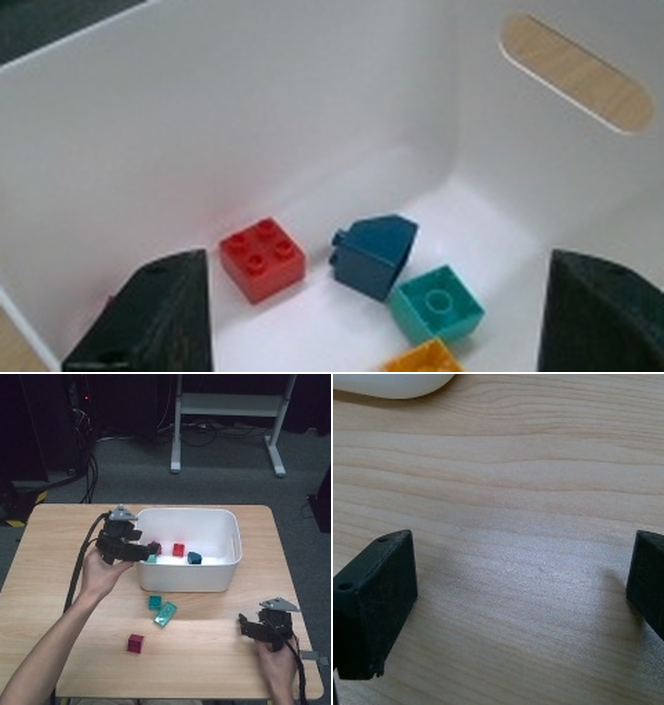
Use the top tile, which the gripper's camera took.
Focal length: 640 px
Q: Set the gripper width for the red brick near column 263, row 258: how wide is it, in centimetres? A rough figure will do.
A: Close to 4 centimetres.
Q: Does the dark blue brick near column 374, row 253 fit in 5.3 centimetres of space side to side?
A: Yes
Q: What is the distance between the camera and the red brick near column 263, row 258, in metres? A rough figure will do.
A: I'd estimate 0.31 metres.
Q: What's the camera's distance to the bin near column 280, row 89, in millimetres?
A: Maybe 294 millimetres.
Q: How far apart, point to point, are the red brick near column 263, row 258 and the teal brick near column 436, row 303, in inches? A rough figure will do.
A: Best guess: 3 inches.
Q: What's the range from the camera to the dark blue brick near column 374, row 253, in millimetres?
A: Estimated at 304 millimetres.
